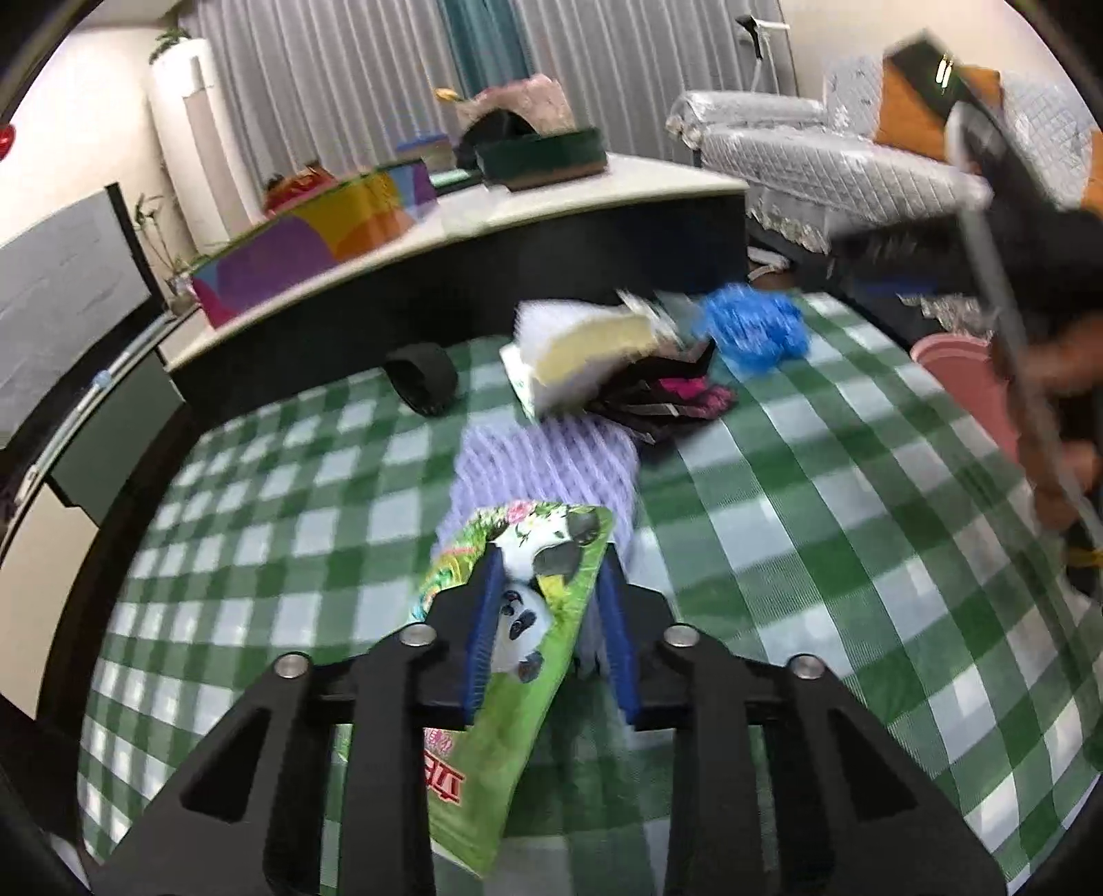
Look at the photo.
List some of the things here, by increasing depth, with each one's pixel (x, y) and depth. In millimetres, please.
purple cloth: [582, 460], 210 mm
blue plastic bag: [753, 331], 246 mm
black tape roll: [423, 376], 276 mm
colorful box: [352, 218], 294 mm

